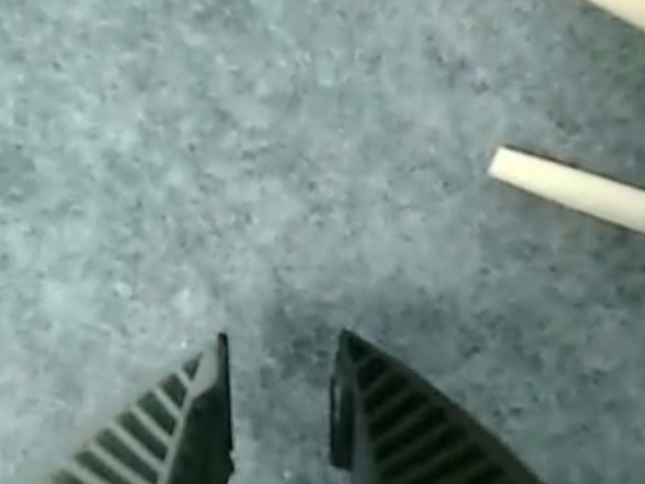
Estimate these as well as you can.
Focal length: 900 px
- For this image, determine the depth of point column 258, row 421. Give it in m. Answer in a sentence.
- In camera coordinates, point column 258, row 421 has a depth of 0.125 m.
- Give me the range from the camera to point column 429, row 447. Give it in m. Answer in a sentence.
- Along the camera's viewing axis, point column 429, row 447 is 0.100 m out.
- Length of the straight line joining point column 594, row 171 and point column 258, row 421 (m)? Answer in a sentence.
- Point column 594, row 171 and point column 258, row 421 sit about 0.057 m from each other.
- Tell me the distance from the viewpoint to point column 473, row 413. Give it in m. Answer in a sentence.
- Measured from the camera, point column 473, row 413 is 0.125 m away.
